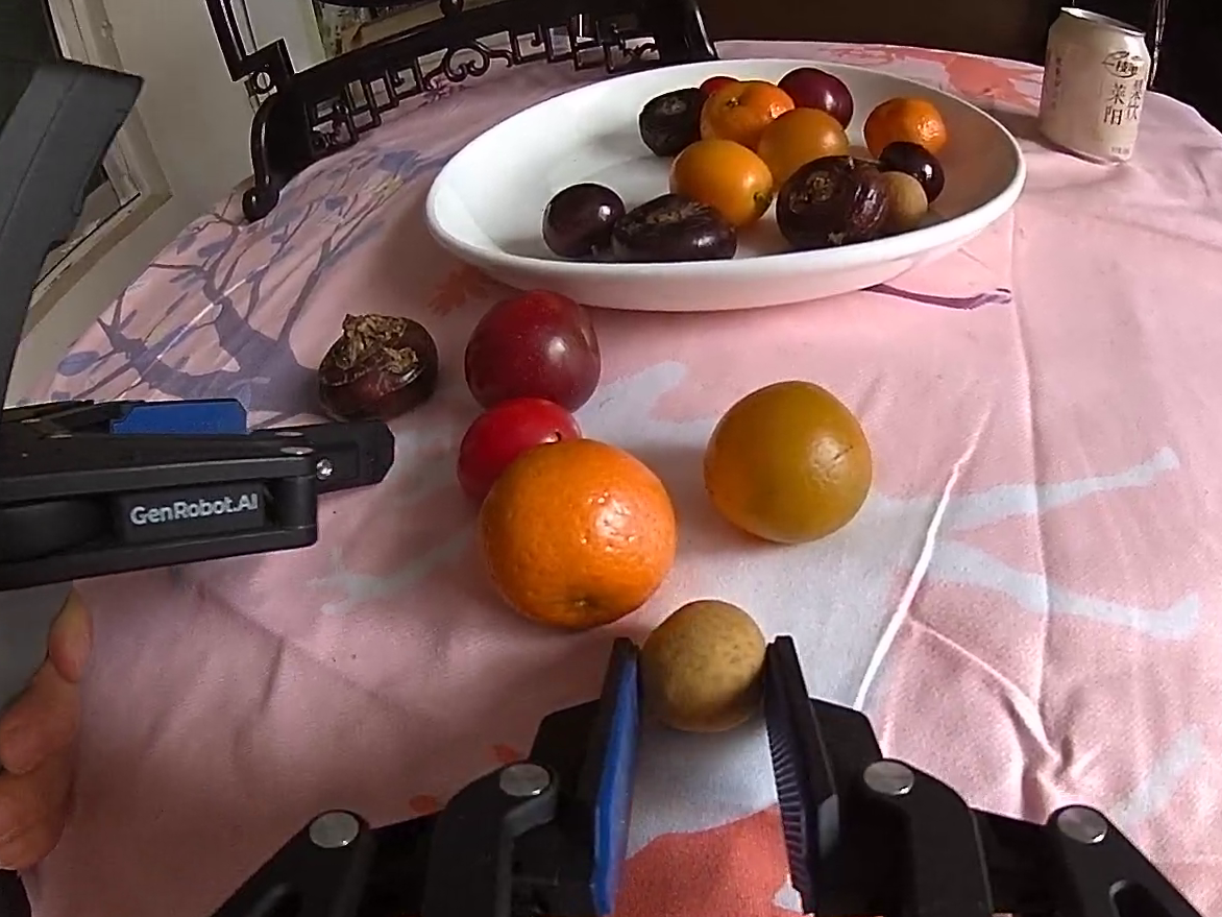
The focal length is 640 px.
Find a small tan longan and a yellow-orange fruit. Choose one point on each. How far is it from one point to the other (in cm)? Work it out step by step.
Small tan longan: at (704, 666), depth ≈ 10.9 cm
Yellow-orange fruit: at (787, 462), depth ≈ 13.2 cm
Difference in the image plane ≈ 4.0 cm
Depth difference = 13.2 - 10.9 = 2.3 cm
Distance = √(difference in the image plane² + depth difference²) = √(4.0² + 2.3²) = 4.6 cm
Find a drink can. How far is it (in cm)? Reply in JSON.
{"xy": [1098, 87], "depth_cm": 25.7}
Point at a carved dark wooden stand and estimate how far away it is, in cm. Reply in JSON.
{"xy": [467, 55], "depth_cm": 39.8}
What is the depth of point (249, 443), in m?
0.10
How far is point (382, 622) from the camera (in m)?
0.14
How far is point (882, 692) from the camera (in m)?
0.12
